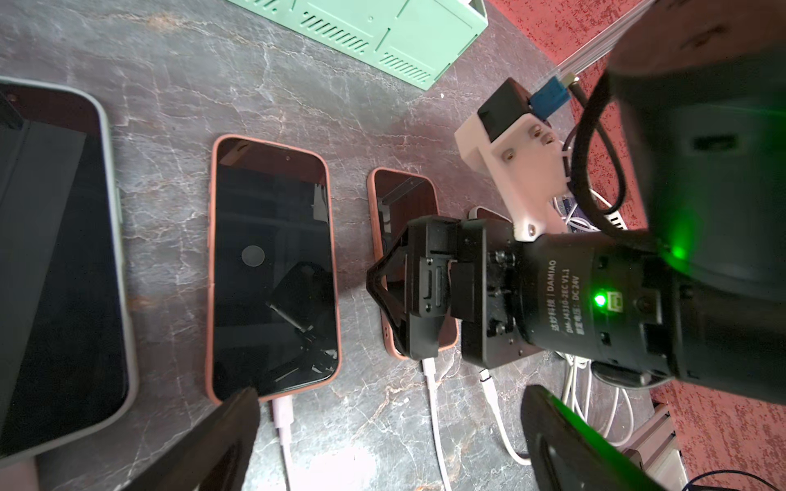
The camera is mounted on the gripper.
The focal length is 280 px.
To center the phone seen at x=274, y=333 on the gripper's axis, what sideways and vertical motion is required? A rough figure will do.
left by 7 cm / down by 3 cm
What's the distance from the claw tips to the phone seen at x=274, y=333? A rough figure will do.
roughly 10 cm
